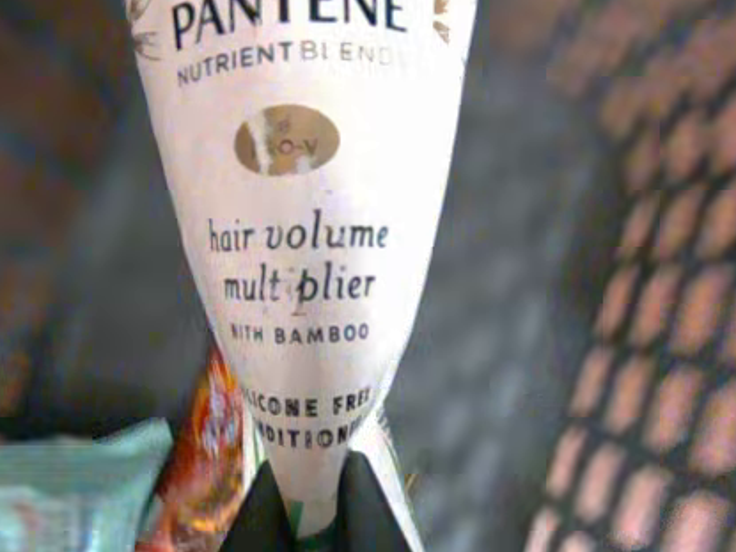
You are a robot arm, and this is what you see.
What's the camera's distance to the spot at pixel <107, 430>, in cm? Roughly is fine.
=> 26 cm.
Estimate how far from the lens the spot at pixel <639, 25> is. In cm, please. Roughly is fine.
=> 23 cm.
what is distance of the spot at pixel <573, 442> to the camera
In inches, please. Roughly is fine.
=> 10 in.
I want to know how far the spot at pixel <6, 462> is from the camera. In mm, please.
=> 212 mm.
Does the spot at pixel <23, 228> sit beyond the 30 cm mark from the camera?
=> Nope.
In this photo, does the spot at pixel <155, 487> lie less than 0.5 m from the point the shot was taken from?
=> Yep.
